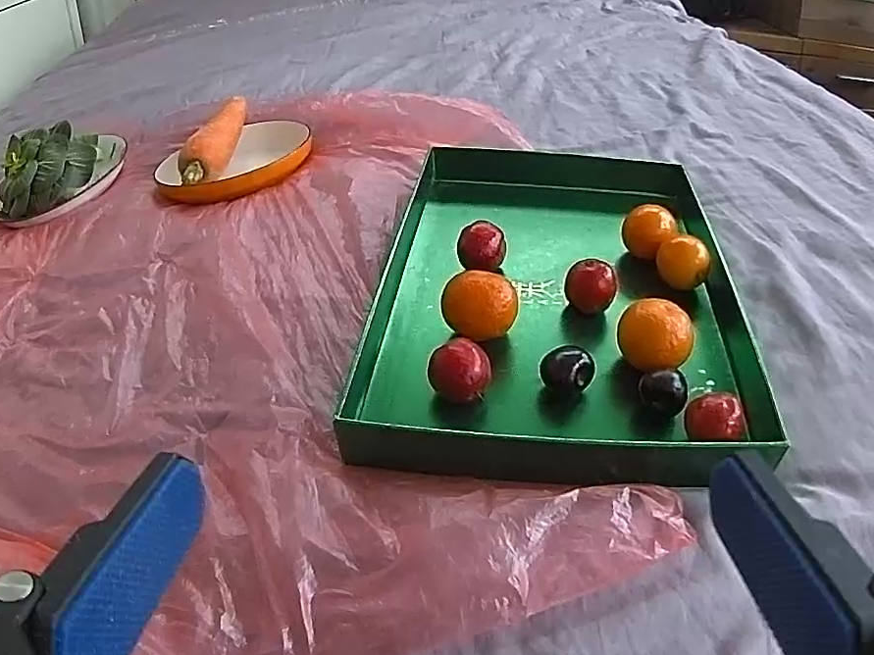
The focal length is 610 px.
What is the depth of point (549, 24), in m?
1.031
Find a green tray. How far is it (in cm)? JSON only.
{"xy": [558, 209], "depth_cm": 48.3}
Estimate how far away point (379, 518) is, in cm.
25.1
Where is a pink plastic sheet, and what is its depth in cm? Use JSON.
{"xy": [19, 368], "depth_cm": 34.9}
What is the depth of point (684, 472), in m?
0.265
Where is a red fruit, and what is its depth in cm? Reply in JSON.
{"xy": [460, 368], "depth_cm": 31.0}
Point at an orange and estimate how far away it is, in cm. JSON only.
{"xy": [656, 327], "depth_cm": 31.9}
